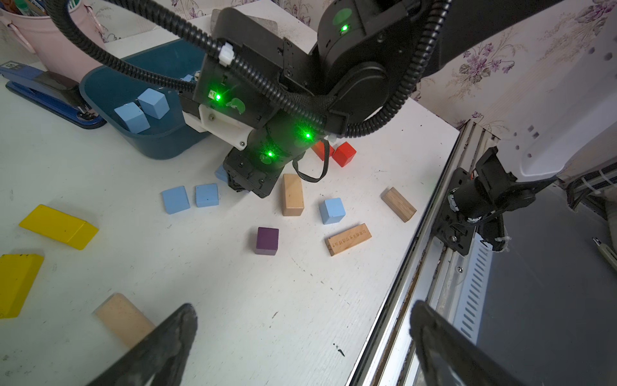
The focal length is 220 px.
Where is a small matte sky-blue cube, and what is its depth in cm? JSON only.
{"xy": [331, 208], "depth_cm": 34.7}
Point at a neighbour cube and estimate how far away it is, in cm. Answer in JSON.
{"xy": [266, 247], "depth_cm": 29.6}
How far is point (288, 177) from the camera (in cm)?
35.6
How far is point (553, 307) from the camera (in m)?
0.387
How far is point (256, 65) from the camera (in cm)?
14.3
